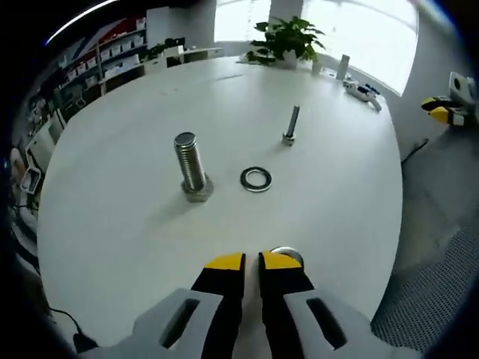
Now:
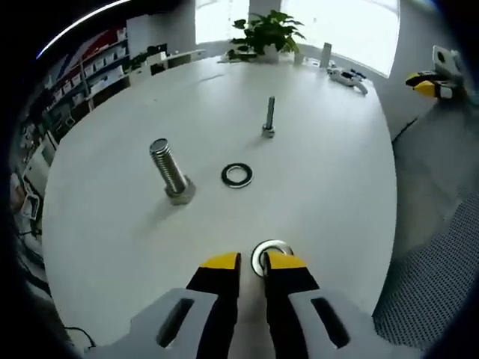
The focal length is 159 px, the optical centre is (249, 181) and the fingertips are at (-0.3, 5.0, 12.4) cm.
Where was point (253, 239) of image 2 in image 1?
[265, 243]
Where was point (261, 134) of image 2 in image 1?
[281, 141]
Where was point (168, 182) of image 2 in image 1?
[187, 178]
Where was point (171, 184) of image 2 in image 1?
[189, 180]
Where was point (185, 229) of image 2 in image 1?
[200, 227]
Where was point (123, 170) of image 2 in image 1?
[134, 158]
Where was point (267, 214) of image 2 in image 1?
[283, 220]
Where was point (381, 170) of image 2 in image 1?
[389, 189]
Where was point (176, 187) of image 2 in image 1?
[194, 184]
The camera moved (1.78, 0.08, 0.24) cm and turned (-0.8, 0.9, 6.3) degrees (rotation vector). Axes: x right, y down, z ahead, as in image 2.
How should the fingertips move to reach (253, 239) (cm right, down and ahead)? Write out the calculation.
Same point in image 1: (265, 243)
Lens distortion: too large to triangulate
Estimated depth ≈ 13.4 cm
Right of the camera ≈ 0.3 cm
Down from the camera ≈ 5.2 cm
Offset = (right, down, depth) - fingertips = (0.3, 5.2, 13.4) - (-0.3, 5.0, 12.4) = (0.6, 0.2, 1.0) cm
Between the fingers? maybe
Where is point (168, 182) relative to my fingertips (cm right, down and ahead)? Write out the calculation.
Same point in image 1: (187, 178)
Lens distortion: too large to triangulate
Estimated depth ≈ 13.7 cm
Right of the camera ≈ -7.7 cm
Down from the camera ≈ 0.1 cm
Offset = (right, down, depth) - fingertips = (-7.7, 0.1, 13.7) - (-0.3, 5.0, 12.4) = (-7.4, -4.9, 1.3) cm
Between the fingers? no
